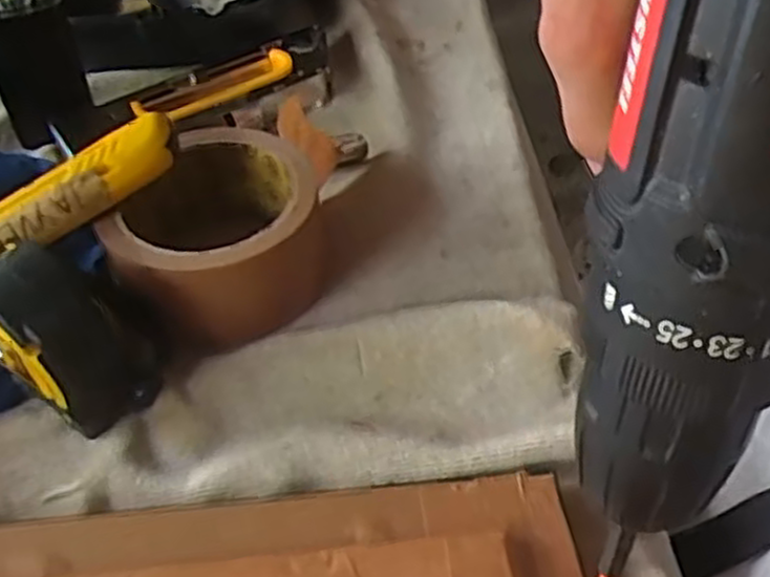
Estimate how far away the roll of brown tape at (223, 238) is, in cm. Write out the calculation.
Edge pixels: (97, 235), (325, 235)
True size ≈ 10.4 cm
Size in the image = 325 − 97 = 228 px
Focal length ≈ 810 px
Distance from the camera = focal length × true size ÷ size in the image = 810 × 10.4 ÷ 228 = 36.9 cm
